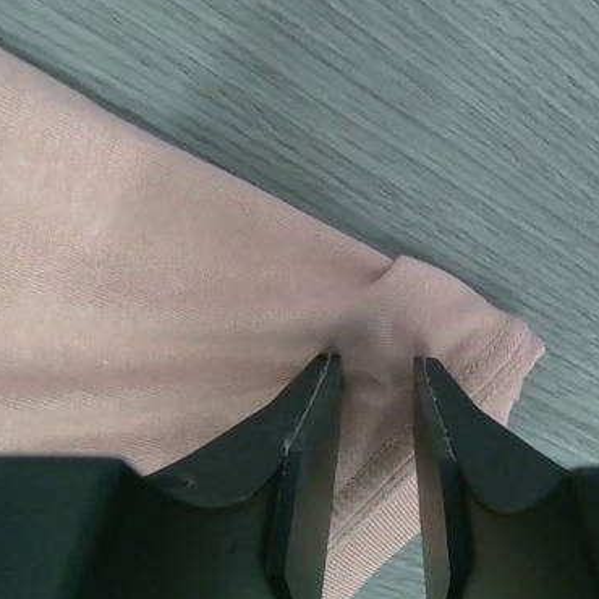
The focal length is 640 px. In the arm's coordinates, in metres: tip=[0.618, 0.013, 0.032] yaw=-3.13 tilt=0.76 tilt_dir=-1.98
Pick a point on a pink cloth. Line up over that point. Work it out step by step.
Pink cloth: at (80, 287)
Going straight down, the gripper lands at: (364, 364)
Error right in the picture ≈ -0.062 m
Error up in the picture ≈ 0.023 m
Picture right, in the arm's axes = (cos(yaw), sin(yaw)) = (cos(-3.13), sin(-3.13)) = (-1.000, -0.012)
Picture up, in the arm's axes = (-sin(yaw), cos(yaw)) = (0.012, -1.000)
Move = error right × picture right + error up × picture up = -0.062 × (-1.000, -0.012) + 0.023 × (0.012, -1.000) = (0.062, -0.022) m
Target = tip + move = (0.618, 0.013) + (0.062, -0.022) = (0.680, -0.009) m
Length of the move = √(0.062² + (-0.022)²) = 0.066 m
Already lined up (within 0.02 m)? 0.066 ≥ 0.02, so no
